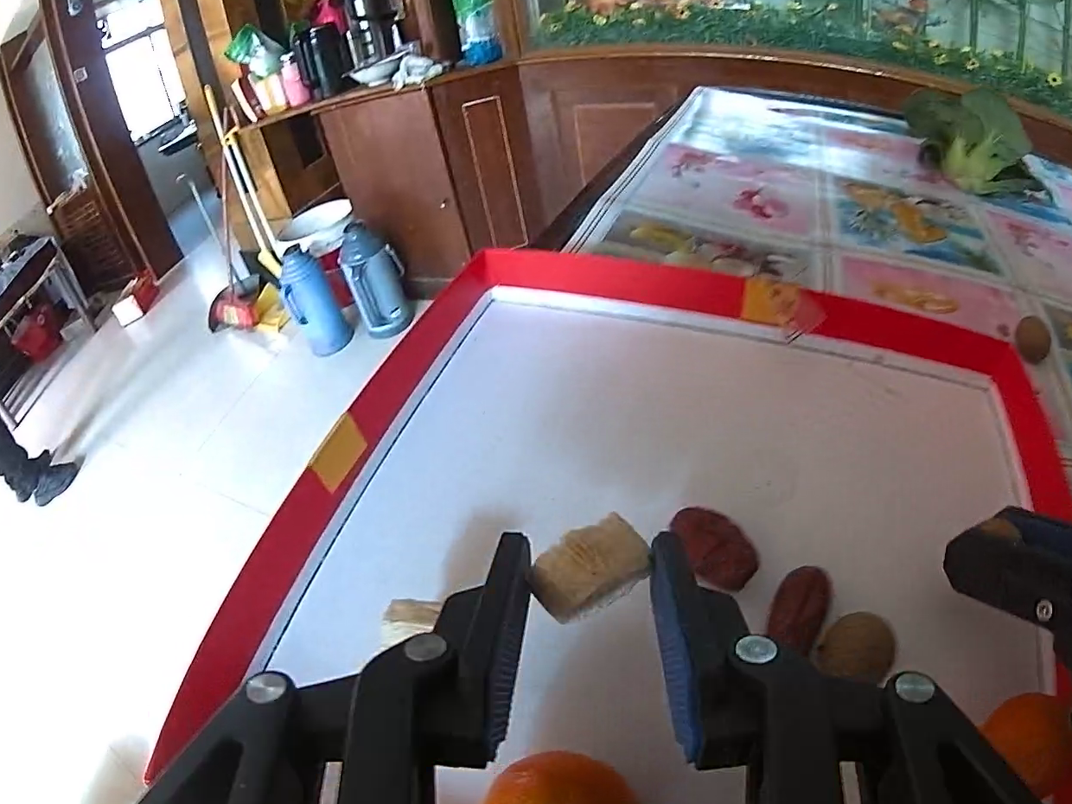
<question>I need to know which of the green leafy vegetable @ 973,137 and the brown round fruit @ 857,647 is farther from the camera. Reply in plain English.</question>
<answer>Comparing the green leafy vegetable @ 973,137 with the brown round fruit @ 857,647, the object at greater depth is the green leafy vegetable.</answer>
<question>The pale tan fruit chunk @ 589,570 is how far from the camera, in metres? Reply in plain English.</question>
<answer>Measured from the camera, the pale tan fruit chunk @ 589,570 is 0.105 m away.</answer>
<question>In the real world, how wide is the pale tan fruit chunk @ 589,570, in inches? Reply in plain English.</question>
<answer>The real-world width of the pale tan fruit chunk @ 589,570 is close to 0.7 in.</answer>
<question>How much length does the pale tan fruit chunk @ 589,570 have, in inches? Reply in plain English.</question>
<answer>The physical length of the pale tan fruit chunk @ 589,570 comes to roughly 1.0 in.</answer>
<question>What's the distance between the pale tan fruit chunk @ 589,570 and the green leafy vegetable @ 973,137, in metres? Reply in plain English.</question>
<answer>In the real scene, the pale tan fruit chunk @ 589,570 and the green leafy vegetable @ 973,137 are separated by 0.489 m, point to point.</answer>
